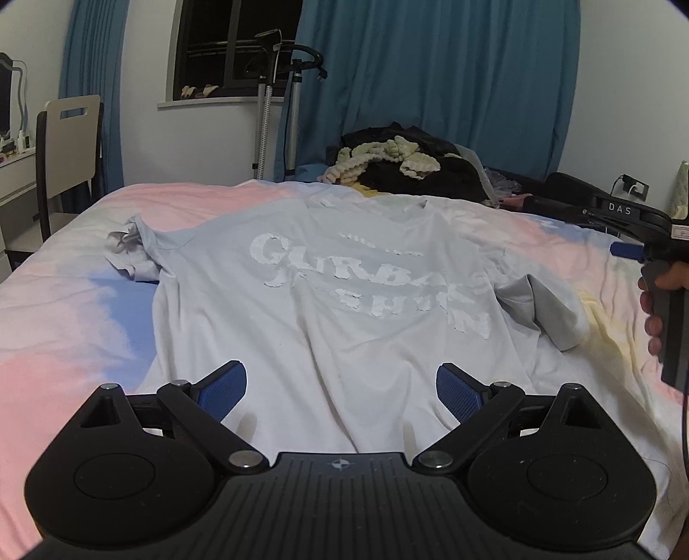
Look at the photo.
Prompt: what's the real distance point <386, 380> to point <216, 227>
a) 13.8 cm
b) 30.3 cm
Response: b)

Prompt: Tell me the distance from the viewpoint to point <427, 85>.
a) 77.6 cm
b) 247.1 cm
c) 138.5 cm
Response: c)

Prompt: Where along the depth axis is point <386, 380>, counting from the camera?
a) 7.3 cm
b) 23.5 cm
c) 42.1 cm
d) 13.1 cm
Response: b)

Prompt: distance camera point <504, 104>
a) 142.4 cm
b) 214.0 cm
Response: a)

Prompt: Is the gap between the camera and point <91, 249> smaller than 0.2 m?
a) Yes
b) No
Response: b)

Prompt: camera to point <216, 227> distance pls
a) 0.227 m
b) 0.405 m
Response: b)

